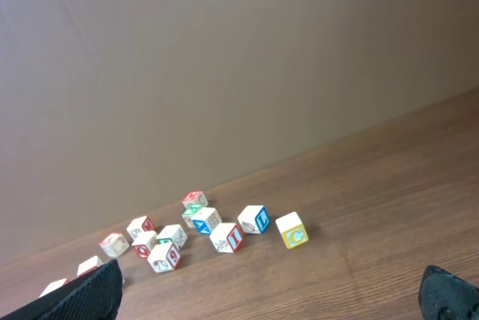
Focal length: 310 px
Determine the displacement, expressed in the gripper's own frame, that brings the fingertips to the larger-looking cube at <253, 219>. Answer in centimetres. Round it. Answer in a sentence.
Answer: It's 3 cm to the left, 18 cm down and 29 cm forward in the gripper's frame.
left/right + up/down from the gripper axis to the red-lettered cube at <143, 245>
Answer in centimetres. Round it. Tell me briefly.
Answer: Move 20 cm to the left and 24 cm down.
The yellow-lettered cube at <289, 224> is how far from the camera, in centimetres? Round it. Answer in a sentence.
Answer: From the viewpoint of this photo, the yellow-lettered cube at <289, 224> is 39 cm away.
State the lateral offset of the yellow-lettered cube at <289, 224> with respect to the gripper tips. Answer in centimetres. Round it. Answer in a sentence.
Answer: Laterally, the yellow-lettered cube at <289, 224> lies away from the gripper tips by 2 cm to the right.
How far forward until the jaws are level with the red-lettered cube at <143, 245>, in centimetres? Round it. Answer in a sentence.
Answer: Ignoring sideways offset, the red-lettered cube at <143, 245> is ahead of the fingertips along the gripper's pointing direction by 32 cm.
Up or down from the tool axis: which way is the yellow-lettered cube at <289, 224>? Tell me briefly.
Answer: Shift down.
